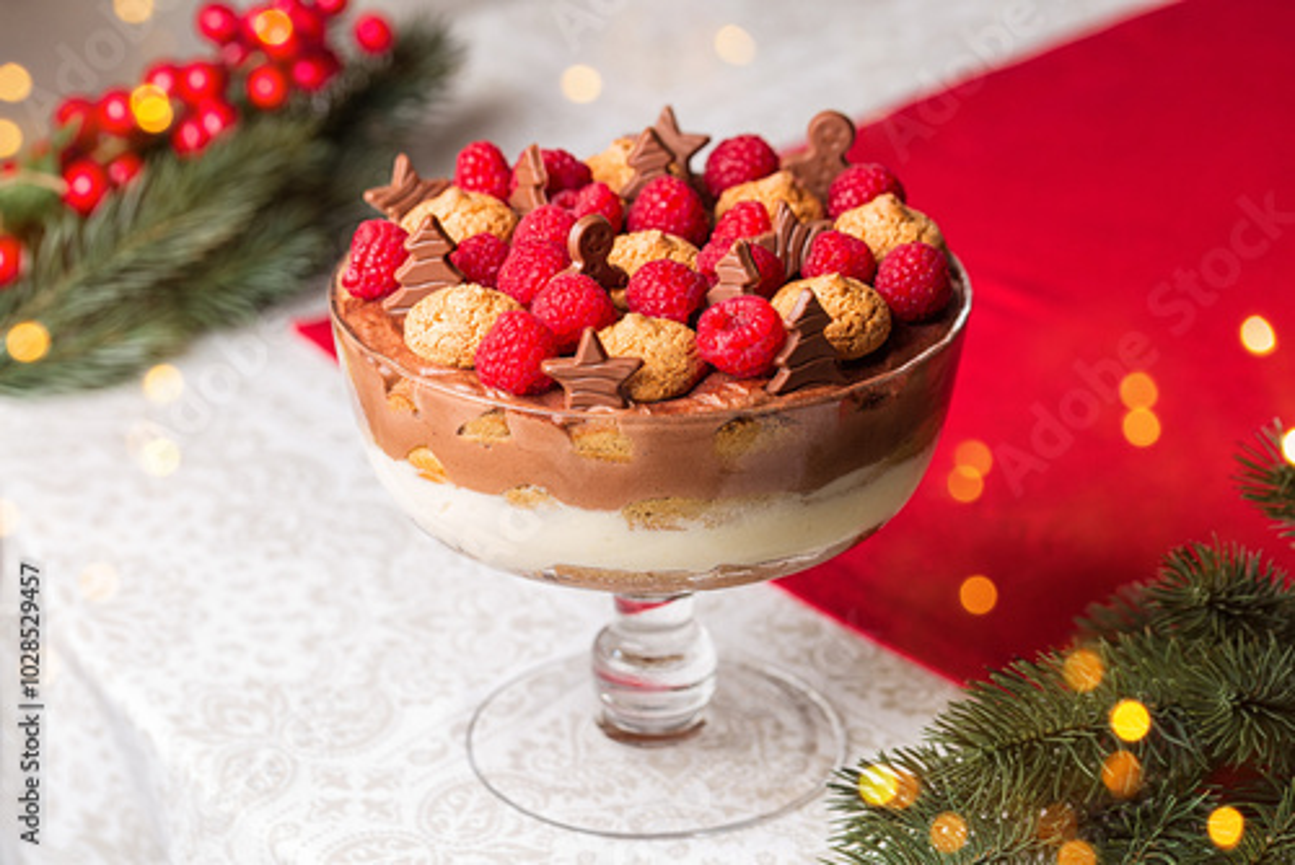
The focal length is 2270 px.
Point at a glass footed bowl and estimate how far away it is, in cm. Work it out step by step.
Position in the image: (651, 558)
Endpoints: (397, 501), (879, 527)
Apparent size = √((879 − 397)² + (527 − 501)²) = 483 px
Real size ≈ 13.3 cm
Distance from the camera = focal length × real size ÷ apparent size = 2270 × 13.3 ÷ 483 = 62.5 cm
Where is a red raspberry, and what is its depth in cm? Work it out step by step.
Position in the image: (573, 309)
Endpoints: (532, 312), (615, 306)
Apparent size = √((615 − 532)² + (312 − 306)²) = 83 px
Real size ≈ 2.3 cm
Distance from the camera = focal length × real size ÷ apparent size = 2270 × 2.3 ÷ 83 = 62.9 cm
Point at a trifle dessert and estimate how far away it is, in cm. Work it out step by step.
Position in the image: (648, 353)
Endpoints: (343, 358), (959, 348)
Apparent size = √((959 − 343)² + (358 − 348)²) = 616 px
Real size ≈ 17.0 cm
Distance from the camera = focal length × real size ÷ apparent size = 2270 × 17.0 ÷ 616 = 62.6 cm
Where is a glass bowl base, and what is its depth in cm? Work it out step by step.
Position in the image: (656, 778)
Endpoints: (470, 754), (843, 754)
Apparent size = 843 − 470 = 373 px
Real size ≈ 11.8 cm
Distance from the camera = focal length × real size ÷ apparent size = 2270 × 11.8 ÷ 373 = 71.8 cm
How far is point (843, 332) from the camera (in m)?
0.622
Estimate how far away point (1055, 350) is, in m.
0.926
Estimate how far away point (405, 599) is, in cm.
79.9
